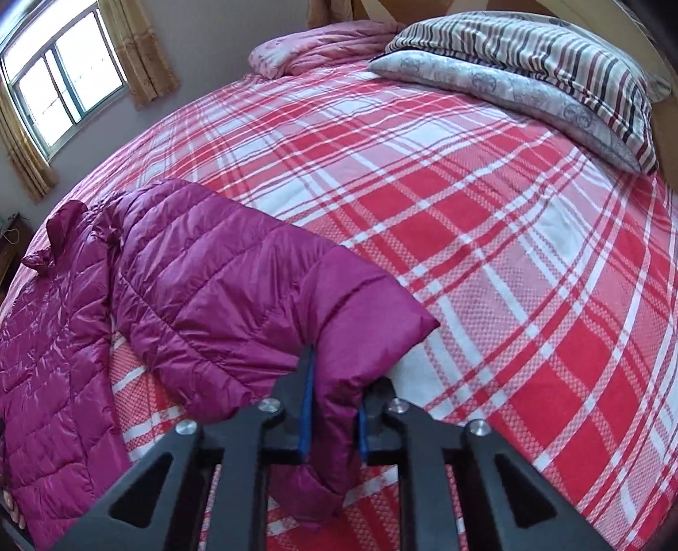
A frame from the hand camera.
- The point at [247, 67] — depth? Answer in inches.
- 59.7 in
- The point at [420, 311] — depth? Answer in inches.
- 4.3 in
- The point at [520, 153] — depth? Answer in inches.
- 8.2 in
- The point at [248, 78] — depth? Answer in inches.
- 33.3 in
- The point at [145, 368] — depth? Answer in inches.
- 5.5 in
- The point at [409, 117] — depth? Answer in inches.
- 11.5 in
